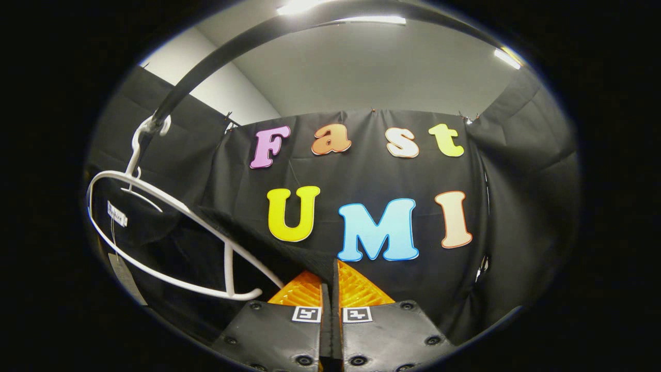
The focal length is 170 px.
**Question:** The surface at (257, 219) farther than the surface at (426, 301) by? Use cm.
**Answer:** 31.2 cm farther.

**Question:** What's the distance from my viewpoint to the surface at (279, 215)? Use cm.
**Answer:** The camera is 75.0 cm from the surface at (279, 215).

**Question:** From the camera, how far is the surface at (342, 297)? Use cm.
**Answer:** Its depth is about 7.9 cm.

**Question:** Please tell me the depth of the surface at (256, 176) as seen from the camera. Use cm.
**Answer:** 89.5 cm from the camera.

**Question:** Distance of the surface at (312, 155) from the lens? Use cm.
**Answer:** 89.5 cm from the camera.

**Question:** depth from camera for the surface at (299, 90)
Use cm.
**Answer:** 212.3 cm from the camera.

**Question:** How far would I have to move to get from the surface at (279, 215) to the surface at (312, 155) in a straight line? Use cm.
**Answer:** I'd say 41.0 cm.

